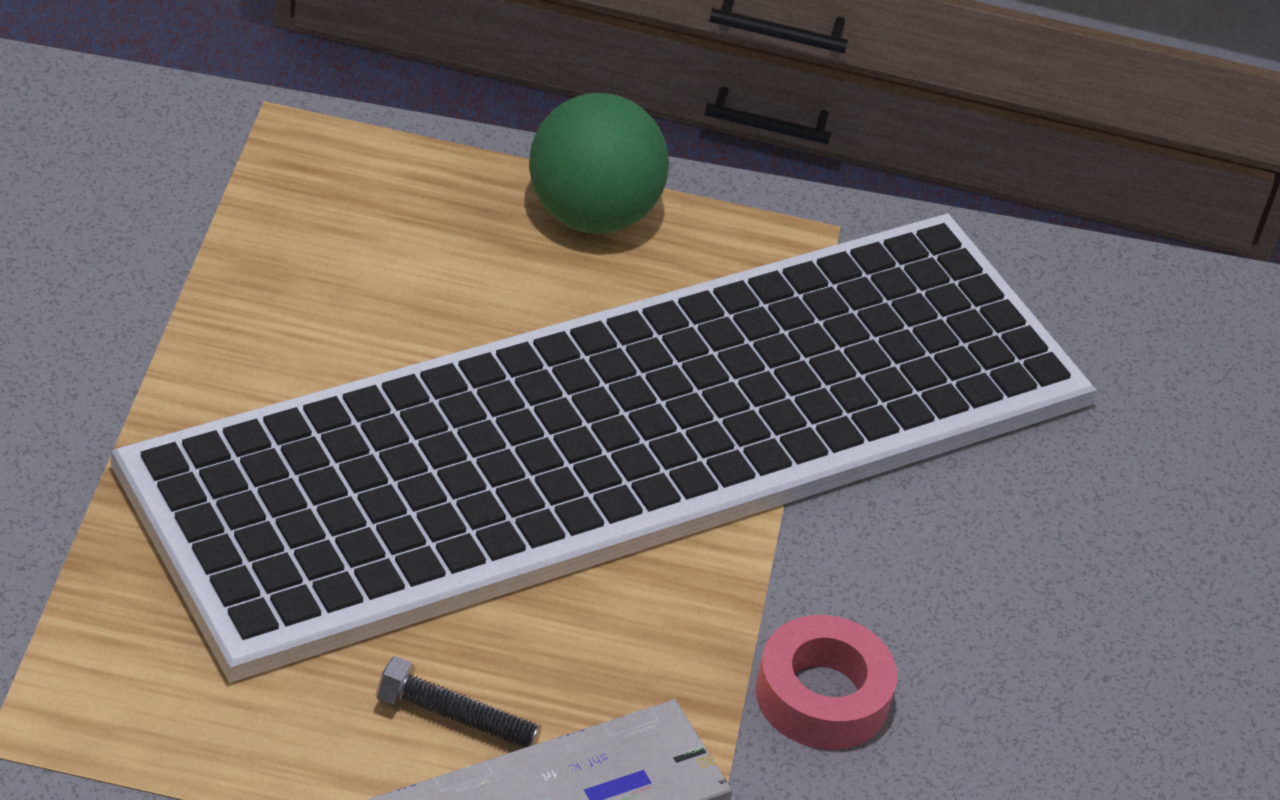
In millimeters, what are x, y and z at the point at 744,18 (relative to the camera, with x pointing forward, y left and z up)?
(2310, -80, 292)

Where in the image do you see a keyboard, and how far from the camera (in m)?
(587, 441), 1.332 m

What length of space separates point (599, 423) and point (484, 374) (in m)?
0.06

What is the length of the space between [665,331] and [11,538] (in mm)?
313

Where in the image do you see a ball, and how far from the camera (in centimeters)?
(599, 163), 140.5 centimeters

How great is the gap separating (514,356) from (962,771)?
28.1 centimetres

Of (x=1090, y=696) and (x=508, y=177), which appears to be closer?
(x=1090, y=696)

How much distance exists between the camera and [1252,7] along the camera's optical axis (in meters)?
2.48

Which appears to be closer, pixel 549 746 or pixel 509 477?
pixel 549 746

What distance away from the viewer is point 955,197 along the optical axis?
8.485 ft

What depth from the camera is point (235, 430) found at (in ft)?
4.30

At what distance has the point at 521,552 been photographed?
4.216 feet

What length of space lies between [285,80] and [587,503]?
1.34 metres

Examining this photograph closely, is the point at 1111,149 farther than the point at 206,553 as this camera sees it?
Yes

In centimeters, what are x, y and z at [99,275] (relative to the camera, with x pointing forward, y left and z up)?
(139.1, 24.9, 5.7)

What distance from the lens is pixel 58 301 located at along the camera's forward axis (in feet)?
4.51

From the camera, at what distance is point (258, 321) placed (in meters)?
1.38

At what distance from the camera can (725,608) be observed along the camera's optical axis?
1296 millimetres

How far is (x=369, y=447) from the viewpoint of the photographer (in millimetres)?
1317
